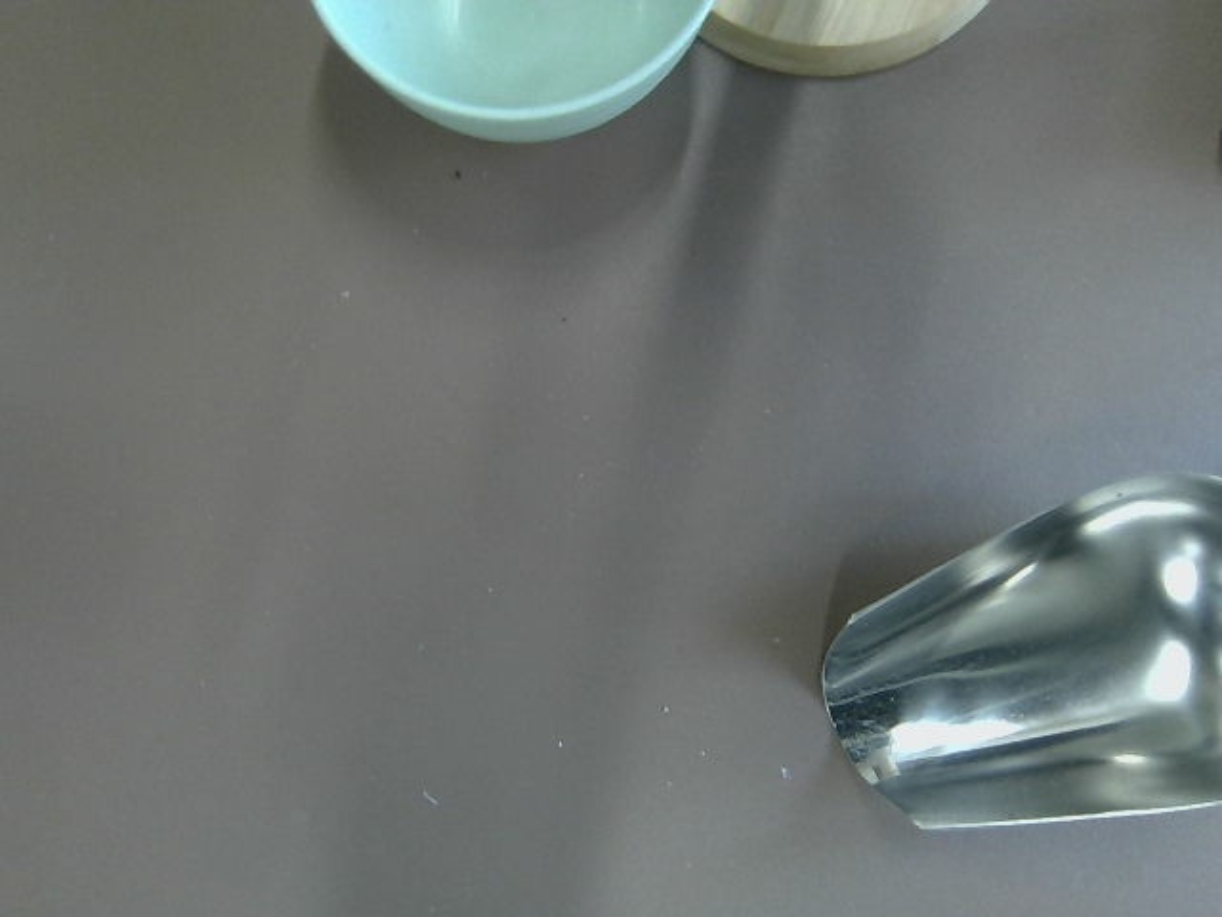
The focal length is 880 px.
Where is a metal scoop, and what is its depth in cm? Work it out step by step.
Location: (1032, 669)
Opposite edges: (1017, 525), (1038, 823)
Size in the image = √((1038 − 1017)² + (823 − 525)²) = 299 px
Real size ≈ 9.8 cm
Depth = focal length × real size ÷ size in the image = 880 × 9.8 ÷ 299 = 28.8 cm
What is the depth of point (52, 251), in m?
0.321
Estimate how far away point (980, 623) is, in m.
0.288
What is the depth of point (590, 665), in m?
0.303
